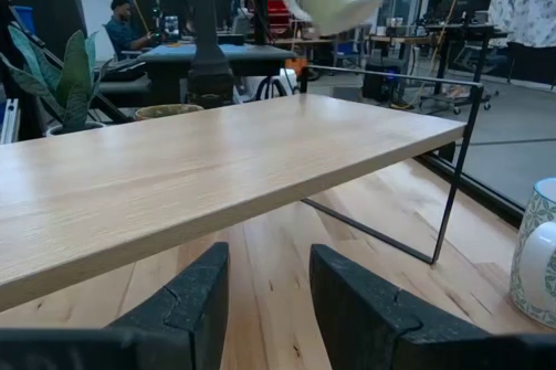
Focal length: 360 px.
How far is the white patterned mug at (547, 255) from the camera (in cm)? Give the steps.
Real span: about 12.6 cm
Edge pixels: (547, 179), (547, 325)
Span in pixels = 325 - 179 = 146 px
Distance = focal length * real span / span in pixels = 360 * 12.6 / 146 = 31.1 cm
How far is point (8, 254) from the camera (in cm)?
15.9
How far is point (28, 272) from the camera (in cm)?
14.7
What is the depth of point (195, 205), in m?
0.198
